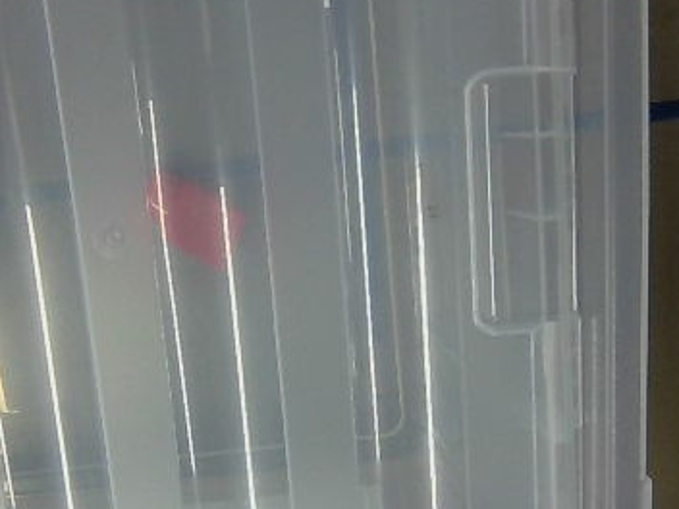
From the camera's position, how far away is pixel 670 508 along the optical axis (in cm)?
50.9

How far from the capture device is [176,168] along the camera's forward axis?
34.1 cm

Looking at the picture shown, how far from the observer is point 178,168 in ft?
1.120

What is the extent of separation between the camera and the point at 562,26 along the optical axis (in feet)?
0.980

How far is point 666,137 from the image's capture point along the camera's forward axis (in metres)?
0.468

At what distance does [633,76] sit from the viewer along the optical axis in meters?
0.293

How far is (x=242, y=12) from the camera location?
336 mm
